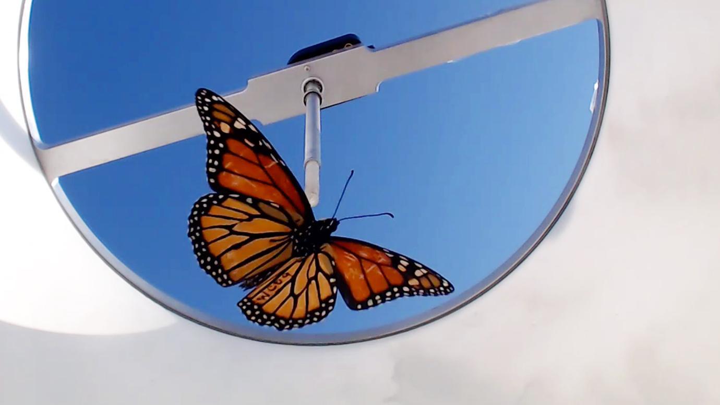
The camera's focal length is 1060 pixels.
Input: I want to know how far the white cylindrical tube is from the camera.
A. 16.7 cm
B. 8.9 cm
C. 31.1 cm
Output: C.
